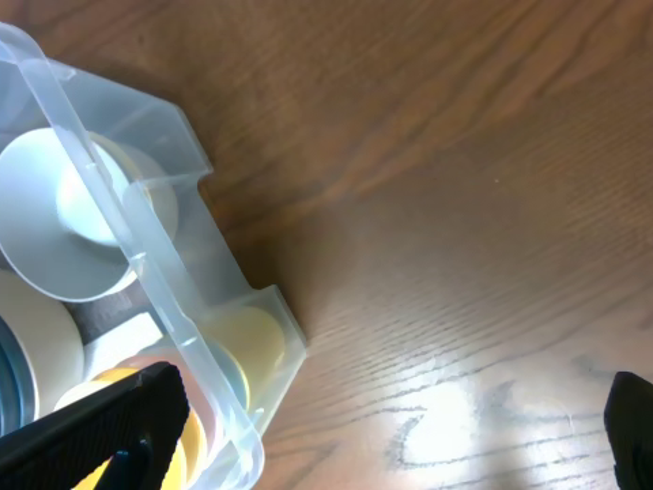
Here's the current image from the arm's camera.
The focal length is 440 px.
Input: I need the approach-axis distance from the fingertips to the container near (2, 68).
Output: 18.7 cm
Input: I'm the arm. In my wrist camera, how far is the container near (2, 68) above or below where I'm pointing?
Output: Up: 5.8 cm
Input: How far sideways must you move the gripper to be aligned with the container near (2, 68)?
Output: Left: 21.5 cm
